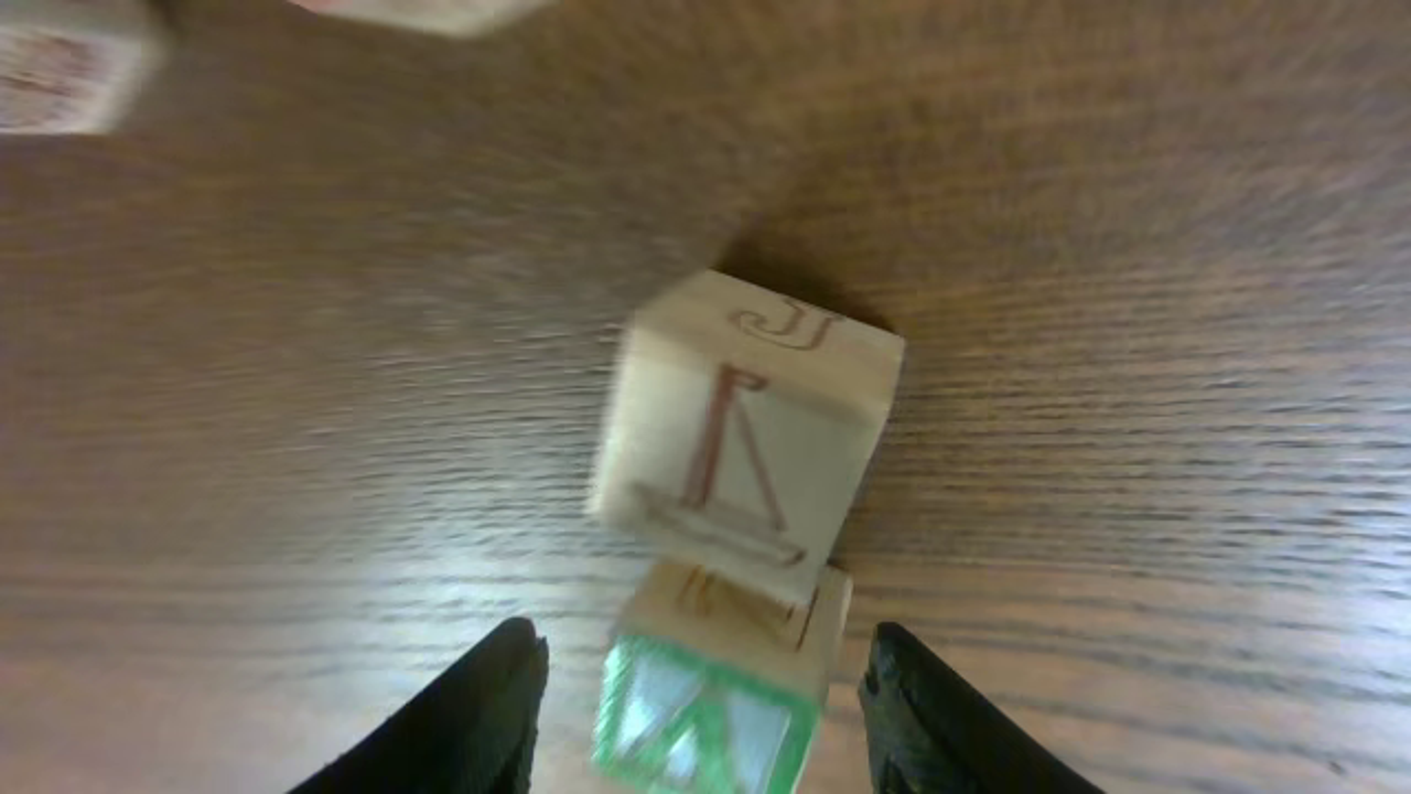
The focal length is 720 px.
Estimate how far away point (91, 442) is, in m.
0.170
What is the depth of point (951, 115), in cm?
9.0
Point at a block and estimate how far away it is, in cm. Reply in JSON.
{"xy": [757, 378], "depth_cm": 7.8}
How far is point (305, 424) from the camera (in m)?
0.145
